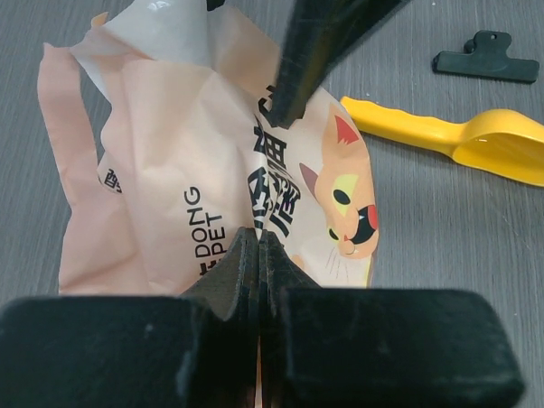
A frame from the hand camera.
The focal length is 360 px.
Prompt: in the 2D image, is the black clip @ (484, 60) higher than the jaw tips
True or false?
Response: True.

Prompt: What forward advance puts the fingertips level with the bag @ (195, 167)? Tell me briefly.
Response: About 1.7 centimetres.

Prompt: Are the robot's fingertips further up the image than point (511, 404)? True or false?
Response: True.

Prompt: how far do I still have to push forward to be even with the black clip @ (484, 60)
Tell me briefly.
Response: 24.7 centimetres along the approach axis.

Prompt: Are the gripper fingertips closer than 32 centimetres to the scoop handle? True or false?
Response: True.

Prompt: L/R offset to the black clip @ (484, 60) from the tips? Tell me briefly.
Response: For the black clip @ (484, 60): 22.7 centimetres to the right.

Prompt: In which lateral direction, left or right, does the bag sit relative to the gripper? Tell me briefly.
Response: Left!

